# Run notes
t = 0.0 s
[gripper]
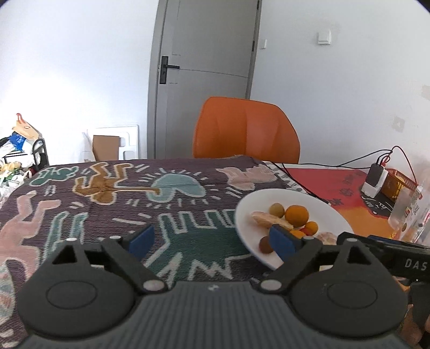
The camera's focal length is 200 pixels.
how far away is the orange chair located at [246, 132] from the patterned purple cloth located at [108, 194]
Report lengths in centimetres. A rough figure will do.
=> 63 centimeters
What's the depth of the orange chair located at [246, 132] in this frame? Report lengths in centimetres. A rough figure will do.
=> 83 centimeters
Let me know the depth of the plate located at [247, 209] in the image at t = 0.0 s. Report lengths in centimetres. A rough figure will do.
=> 31 centimeters
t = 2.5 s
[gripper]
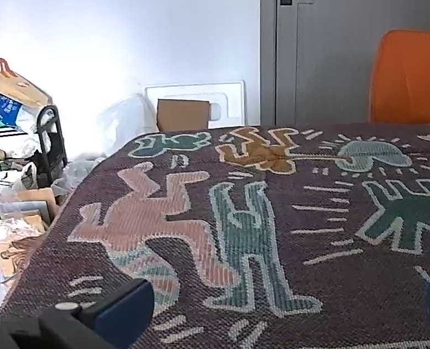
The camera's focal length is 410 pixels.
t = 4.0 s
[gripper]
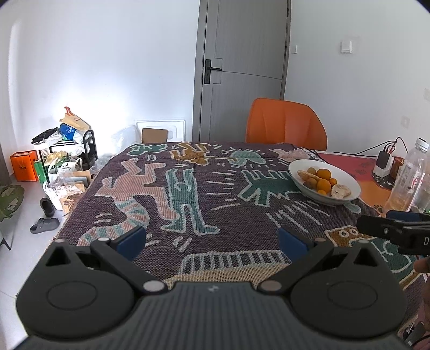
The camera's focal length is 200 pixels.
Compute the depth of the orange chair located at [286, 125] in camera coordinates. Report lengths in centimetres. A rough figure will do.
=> 99 centimeters
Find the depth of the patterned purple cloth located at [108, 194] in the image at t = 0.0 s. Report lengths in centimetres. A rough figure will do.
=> 34 centimeters
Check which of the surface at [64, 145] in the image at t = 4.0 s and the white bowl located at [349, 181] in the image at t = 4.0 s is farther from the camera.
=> the surface at [64, 145] in the image at t = 4.0 s
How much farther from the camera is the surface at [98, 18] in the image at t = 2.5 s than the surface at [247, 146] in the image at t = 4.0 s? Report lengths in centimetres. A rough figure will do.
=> 108 centimeters
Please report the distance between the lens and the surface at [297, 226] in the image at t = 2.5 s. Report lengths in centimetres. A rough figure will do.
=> 43 centimeters
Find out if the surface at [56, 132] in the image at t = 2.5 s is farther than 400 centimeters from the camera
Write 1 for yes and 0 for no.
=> 0
